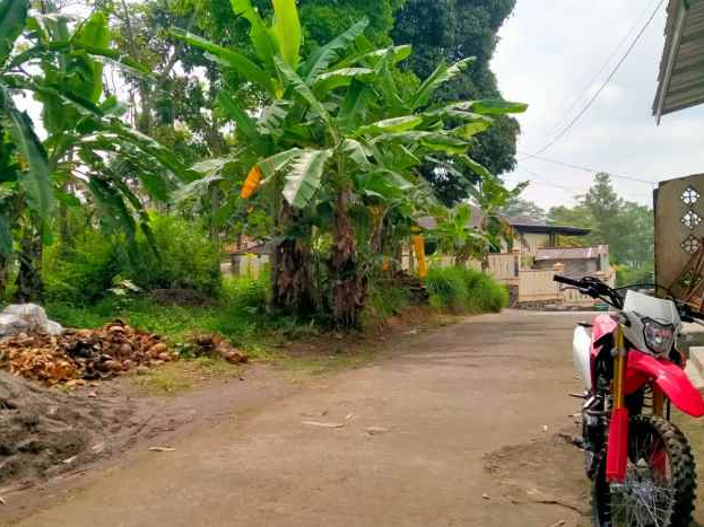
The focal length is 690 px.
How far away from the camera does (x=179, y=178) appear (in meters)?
10.6

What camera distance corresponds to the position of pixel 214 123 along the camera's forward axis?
2078 cm

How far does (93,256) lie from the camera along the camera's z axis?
11500 millimetres

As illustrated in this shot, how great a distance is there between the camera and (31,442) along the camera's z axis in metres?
4.48

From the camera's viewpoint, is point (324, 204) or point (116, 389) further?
point (324, 204)

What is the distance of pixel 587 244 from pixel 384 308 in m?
44.4

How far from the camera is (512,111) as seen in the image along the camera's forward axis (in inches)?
431

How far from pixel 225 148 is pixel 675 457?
20.5 m

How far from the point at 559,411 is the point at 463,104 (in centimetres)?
670

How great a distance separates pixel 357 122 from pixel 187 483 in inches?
277

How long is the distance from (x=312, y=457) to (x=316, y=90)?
6591mm

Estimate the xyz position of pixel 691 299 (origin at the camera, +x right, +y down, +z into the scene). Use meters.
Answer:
(3.64, 0.39, 7.55)

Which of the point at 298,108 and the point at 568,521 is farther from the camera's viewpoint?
the point at 298,108

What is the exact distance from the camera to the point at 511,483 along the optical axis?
13.4ft

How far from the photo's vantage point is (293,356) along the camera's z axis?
934cm

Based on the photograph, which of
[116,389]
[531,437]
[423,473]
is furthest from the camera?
[116,389]

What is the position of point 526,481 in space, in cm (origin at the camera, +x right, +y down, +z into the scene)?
(104, 131, 413)

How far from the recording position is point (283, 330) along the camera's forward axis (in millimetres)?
10366

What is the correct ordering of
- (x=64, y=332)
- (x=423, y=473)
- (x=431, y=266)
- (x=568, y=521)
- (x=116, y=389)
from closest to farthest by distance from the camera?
1. (x=568, y=521)
2. (x=423, y=473)
3. (x=116, y=389)
4. (x=64, y=332)
5. (x=431, y=266)

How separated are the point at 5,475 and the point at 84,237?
28.7 ft

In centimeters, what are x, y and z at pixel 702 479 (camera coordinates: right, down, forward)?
(187, 115, 372)

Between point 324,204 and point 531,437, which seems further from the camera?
point 324,204

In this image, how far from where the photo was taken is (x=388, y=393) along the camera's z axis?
6726mm
